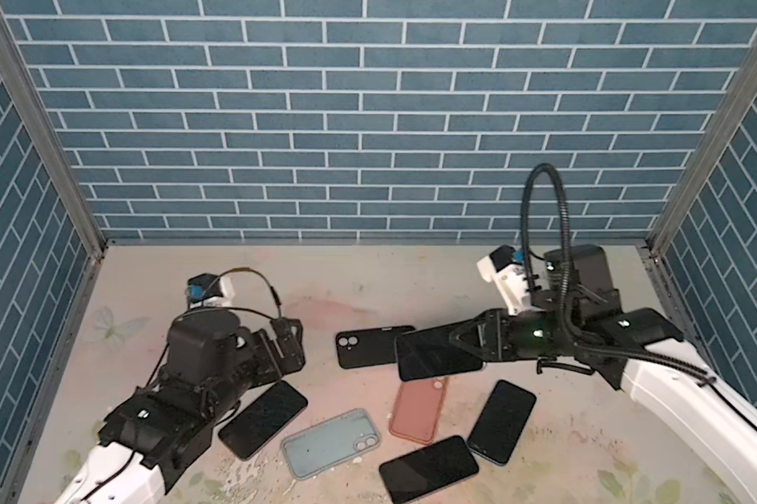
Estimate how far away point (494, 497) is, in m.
0.898
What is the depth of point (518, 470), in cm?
92.5
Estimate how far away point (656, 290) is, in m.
1.192
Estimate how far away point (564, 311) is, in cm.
63.8
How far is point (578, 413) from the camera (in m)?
0.989
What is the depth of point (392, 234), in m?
1.256
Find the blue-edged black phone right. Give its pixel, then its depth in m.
(496, 439), 0.940 m
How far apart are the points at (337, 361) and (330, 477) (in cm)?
21.2
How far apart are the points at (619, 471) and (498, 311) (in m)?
0.409
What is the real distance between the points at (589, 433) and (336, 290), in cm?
51.9
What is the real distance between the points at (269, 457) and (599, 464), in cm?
52.5
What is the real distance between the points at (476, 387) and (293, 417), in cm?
31.8
